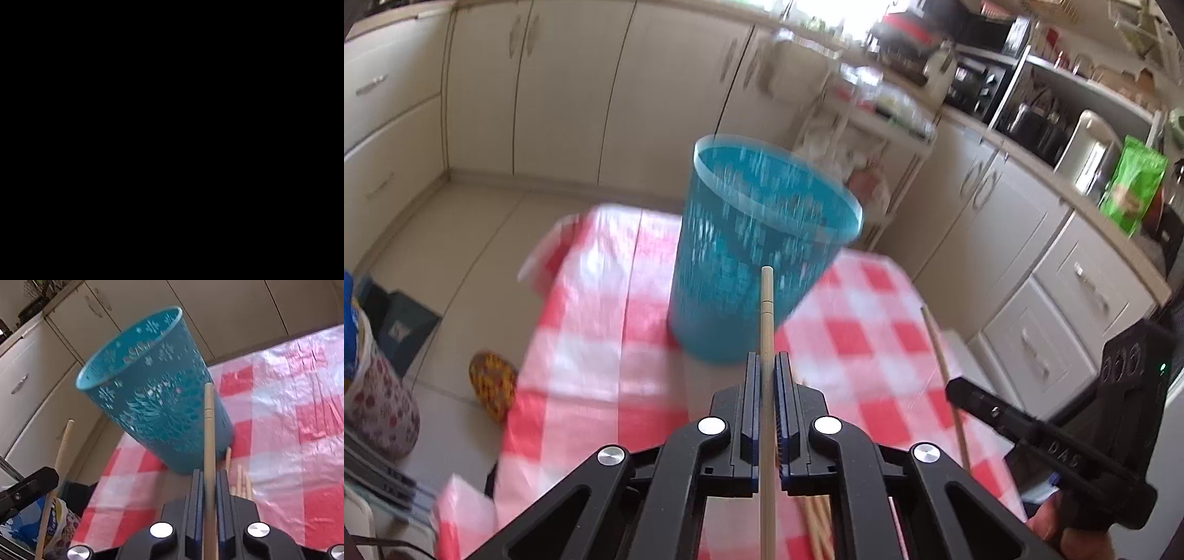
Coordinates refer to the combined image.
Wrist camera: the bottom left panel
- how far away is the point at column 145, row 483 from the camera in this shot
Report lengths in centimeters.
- 34.2 cm.
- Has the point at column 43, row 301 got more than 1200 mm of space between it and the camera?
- Yes.
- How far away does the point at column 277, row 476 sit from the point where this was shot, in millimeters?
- 237 mm.
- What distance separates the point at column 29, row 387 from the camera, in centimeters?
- 121.3 cm.
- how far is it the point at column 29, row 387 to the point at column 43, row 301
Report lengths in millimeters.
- 664 mm.
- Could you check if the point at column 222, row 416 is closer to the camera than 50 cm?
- Yes.
